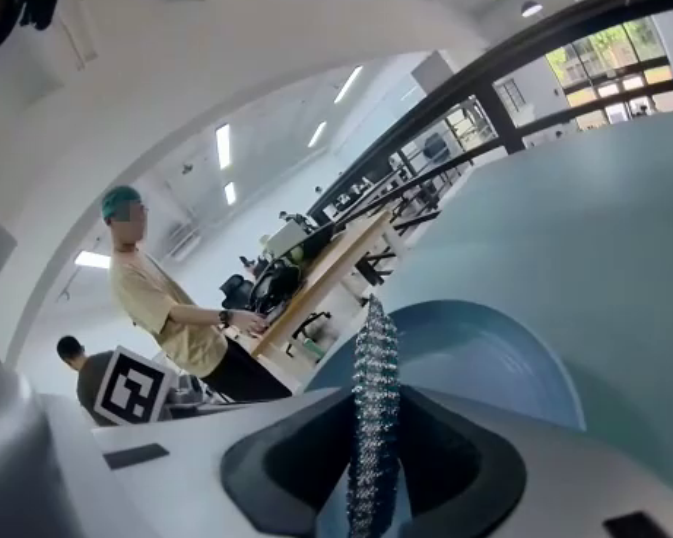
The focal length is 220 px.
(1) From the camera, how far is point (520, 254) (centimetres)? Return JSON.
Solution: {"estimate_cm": 19.4}
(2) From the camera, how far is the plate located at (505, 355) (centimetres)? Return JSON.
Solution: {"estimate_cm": 12.3}
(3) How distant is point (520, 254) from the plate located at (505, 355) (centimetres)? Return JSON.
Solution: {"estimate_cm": 13.6}
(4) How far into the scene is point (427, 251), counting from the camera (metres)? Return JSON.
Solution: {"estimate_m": 0.365}
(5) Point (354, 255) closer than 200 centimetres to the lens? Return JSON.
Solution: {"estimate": true}
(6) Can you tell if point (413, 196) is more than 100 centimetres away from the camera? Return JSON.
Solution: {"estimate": true}
